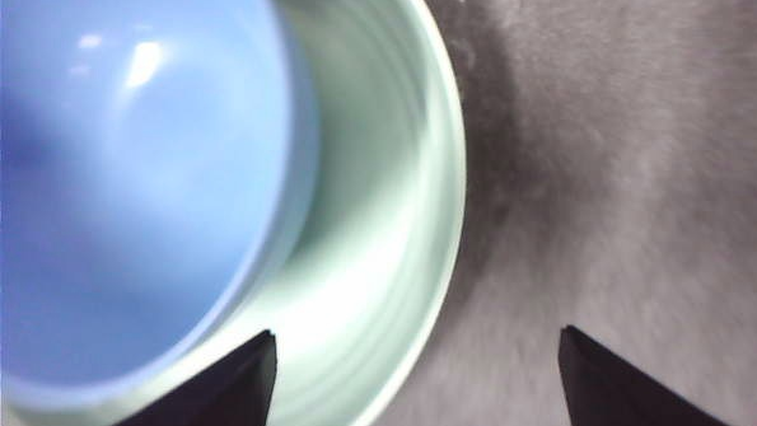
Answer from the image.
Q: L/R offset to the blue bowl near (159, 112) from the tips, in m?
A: The TCP must translate sideways to align with the blue bowl near (159, 112), by 0.094 m left.
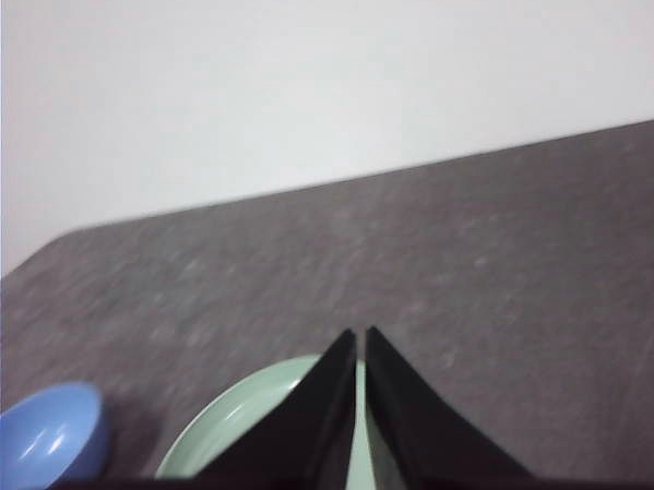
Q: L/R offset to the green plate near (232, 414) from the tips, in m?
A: The TCP must translate sideways to align with the green plate near (232, 414), by 0.108 m left.
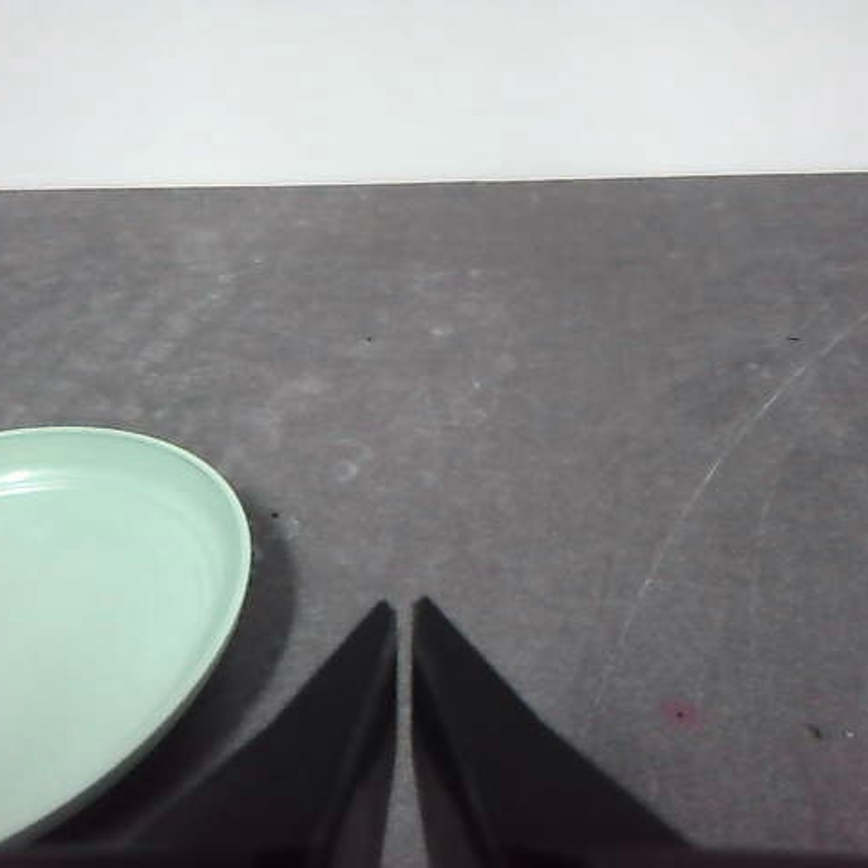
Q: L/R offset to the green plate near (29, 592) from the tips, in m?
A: The TCP must translate sideways to align with the green plate near (29, 592), by 0.138 m left.
